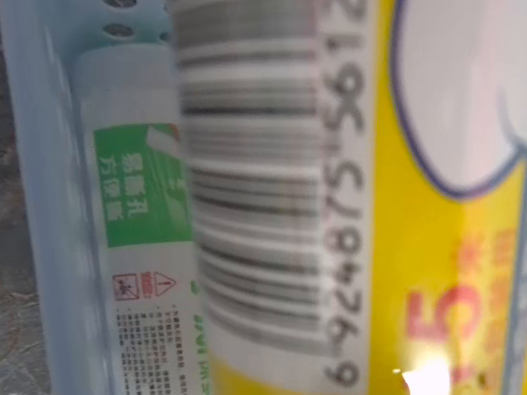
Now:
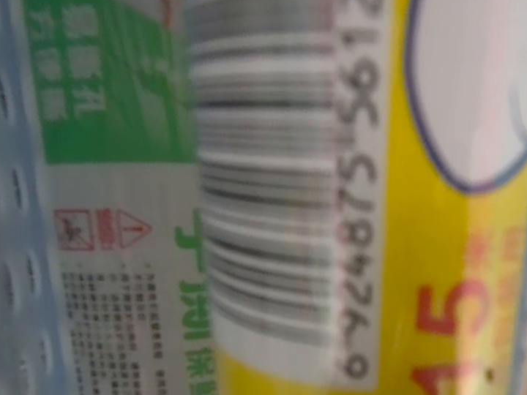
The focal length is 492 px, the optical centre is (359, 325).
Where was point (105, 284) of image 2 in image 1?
[146, 320]
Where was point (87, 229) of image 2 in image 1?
[134, 285]
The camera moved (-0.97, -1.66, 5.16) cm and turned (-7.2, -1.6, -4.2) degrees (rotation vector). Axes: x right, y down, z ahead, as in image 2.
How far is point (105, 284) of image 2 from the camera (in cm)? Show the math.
In image 1: (146, 320)
Lens distortion: small
With the camera's turn undone = (146, 320) rotated by (7.2, 1.6, 4.2) degrees = (163, 243)
Parallax in x = 163 - 105 = 58 px
Pixels from centre = 163 - 359 = -196 px
Depth = (focal length * move right - pixels from centre * move ahead) / parallax = (492 * (-0.97) - (-196) * 5.16) / 58 = (-477.24 - (-1011.36)) / 58 = 534.12 / 58 = 9.2 cm
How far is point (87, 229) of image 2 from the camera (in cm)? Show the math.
In image 1: (134, 285)
Lens distortion: small, but non-square pixels can throw off triangulation
Depth by eye: about 8.8 cm
